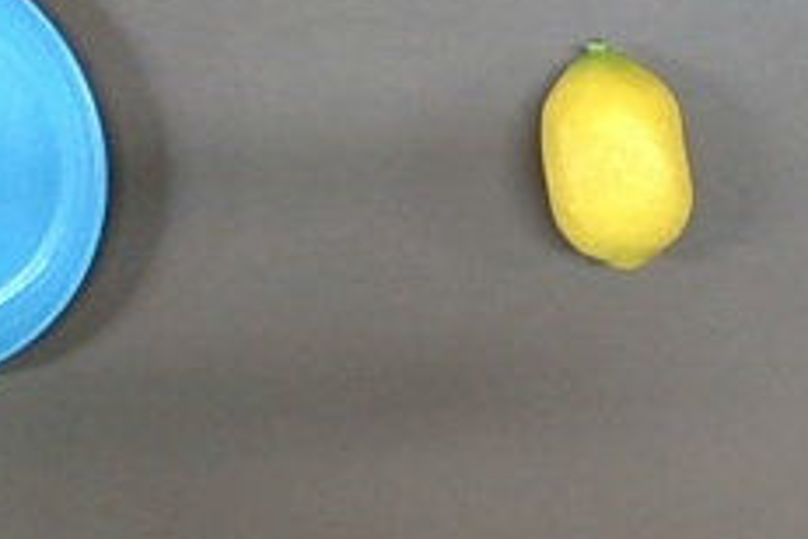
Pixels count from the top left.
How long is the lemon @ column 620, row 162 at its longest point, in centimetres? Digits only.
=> 9.3
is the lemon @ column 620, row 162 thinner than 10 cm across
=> Yep
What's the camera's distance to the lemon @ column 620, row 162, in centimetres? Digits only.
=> 53.2
